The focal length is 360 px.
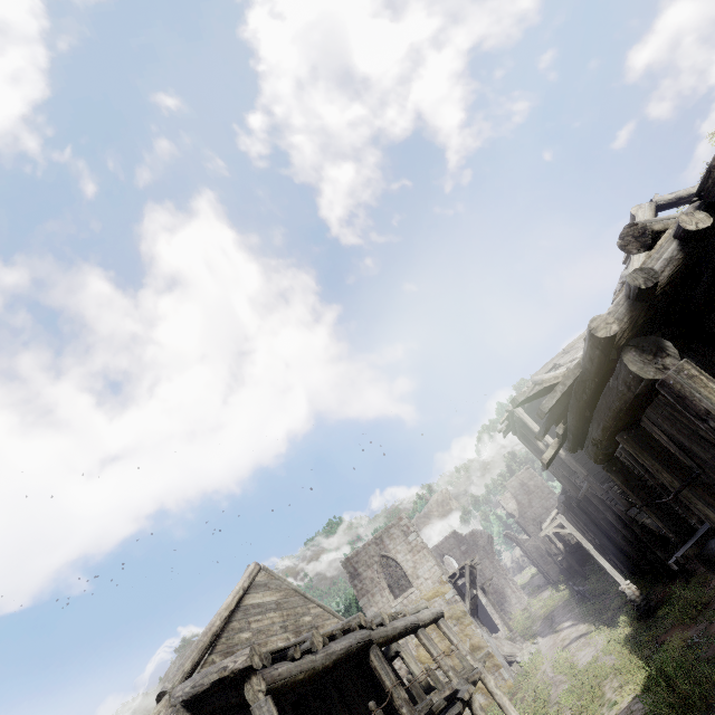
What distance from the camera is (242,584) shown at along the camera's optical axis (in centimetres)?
1198

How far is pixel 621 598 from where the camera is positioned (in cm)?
2067

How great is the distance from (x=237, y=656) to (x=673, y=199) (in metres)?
15.9

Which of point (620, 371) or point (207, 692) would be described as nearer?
point (620, 371)

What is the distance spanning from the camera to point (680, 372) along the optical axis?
3.93 meters

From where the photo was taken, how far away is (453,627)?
2286 centimetres

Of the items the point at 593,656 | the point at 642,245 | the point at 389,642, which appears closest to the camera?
the point at 642,245

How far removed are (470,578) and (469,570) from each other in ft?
1.55

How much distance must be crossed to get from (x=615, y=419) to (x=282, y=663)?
28.2ft

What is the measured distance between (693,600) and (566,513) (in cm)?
1940

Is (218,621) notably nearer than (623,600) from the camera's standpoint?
Yes

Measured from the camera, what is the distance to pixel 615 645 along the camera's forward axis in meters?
14.4

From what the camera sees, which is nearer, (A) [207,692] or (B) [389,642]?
(A) [207,692]

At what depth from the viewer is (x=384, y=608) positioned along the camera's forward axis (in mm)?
24703

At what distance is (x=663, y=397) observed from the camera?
797cm

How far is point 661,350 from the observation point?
14.0 feet

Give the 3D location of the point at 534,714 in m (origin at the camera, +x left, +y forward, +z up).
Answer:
(-7.34, 14.83, -14.80)

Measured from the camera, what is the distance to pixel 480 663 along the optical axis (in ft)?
46.9

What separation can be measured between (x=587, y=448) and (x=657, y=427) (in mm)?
3442

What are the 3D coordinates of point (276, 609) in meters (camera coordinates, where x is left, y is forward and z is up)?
(2.80, 12.37, -8.72)

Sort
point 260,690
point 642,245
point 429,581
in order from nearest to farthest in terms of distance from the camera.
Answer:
point 642,245, point 260,690, point 429,581

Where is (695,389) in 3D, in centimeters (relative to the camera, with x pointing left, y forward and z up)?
(-360, 381, -34)

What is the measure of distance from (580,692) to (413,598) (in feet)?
43.1
